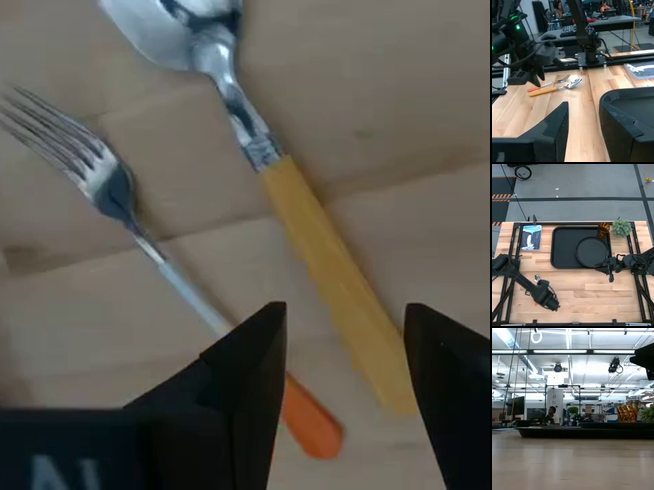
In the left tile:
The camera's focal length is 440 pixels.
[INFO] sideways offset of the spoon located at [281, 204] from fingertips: 20 mm to the left
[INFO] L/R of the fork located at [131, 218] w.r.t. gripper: left
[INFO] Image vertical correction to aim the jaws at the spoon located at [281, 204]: up
